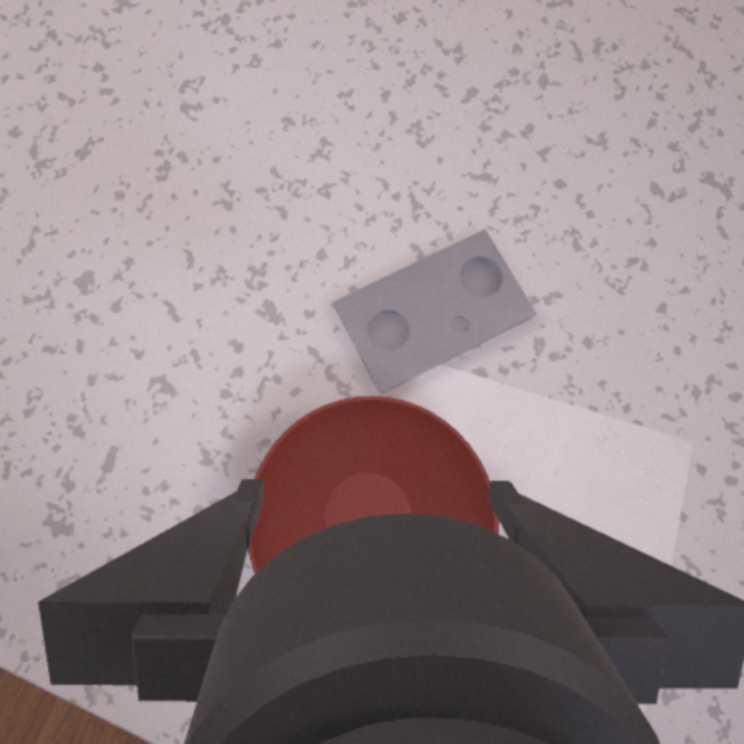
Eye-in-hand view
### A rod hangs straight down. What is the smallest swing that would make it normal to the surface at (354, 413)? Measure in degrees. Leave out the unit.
52

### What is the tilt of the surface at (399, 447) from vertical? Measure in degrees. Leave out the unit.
48

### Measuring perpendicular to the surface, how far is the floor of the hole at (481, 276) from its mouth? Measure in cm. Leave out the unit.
0.9

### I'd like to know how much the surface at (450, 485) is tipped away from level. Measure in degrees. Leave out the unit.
44

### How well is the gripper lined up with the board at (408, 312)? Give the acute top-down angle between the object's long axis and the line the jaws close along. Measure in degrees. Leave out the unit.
27

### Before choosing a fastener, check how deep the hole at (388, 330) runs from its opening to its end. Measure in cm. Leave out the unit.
0.6

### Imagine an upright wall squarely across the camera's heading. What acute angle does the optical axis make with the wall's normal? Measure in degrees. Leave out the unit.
78

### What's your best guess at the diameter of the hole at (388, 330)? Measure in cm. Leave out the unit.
2.9

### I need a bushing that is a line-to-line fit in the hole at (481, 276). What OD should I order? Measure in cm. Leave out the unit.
3.1

